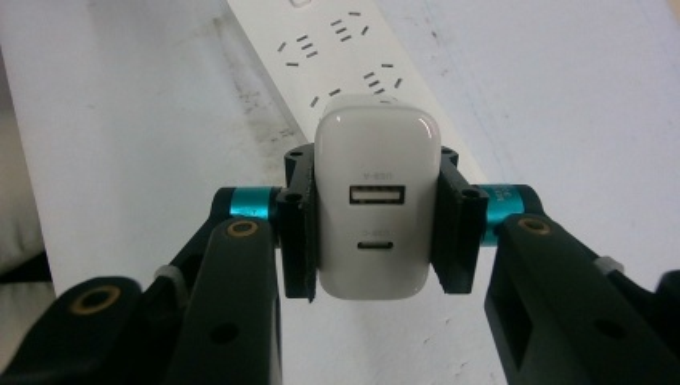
What depth does the camera see the white USB charger at pixel (374, 209) at in centimetres?
=> The white USB charger at pixel (374, 209) lies at roughly 9.3cm from the camera.
In three-dimensional space, how far apart are the white power strip at pixel (345, 55) and the white USB charger at pixel (374, 209) in centimetres?
=> Going straight from the white power strip at pixel (345, 55) to the white USB charger at pixel (374, 209) covers 16.1cm.
Does the surface at (303, 125) fall at a range of less than 9cm from the camera?
=> no
Give me the direct distance from the surface at (327, 53) to the surface at (671, 252). Measure in centimetres.
=> distance from the surface at (327, 53) to the surface at (671, 252) is roughly 28.5cm
At what distance from the camera does the white power strip at pixel (345, 55) appear in centimetres?
=> The camera's distance to the white power strip at pixel (345, 55) comes out to 22.4cm.
